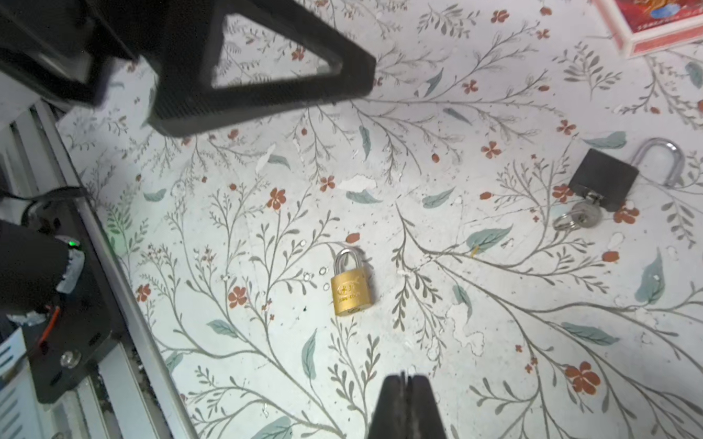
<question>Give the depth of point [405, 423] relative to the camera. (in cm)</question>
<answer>about 7.6 cm</answer>
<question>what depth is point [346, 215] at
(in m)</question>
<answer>about 0.274 m</answer>
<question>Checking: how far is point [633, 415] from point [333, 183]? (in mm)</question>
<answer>about 234 mm</answer>
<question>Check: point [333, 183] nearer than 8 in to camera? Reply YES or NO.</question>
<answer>NO</answer>
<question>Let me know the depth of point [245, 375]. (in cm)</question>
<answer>about 25.6 cm</answer>
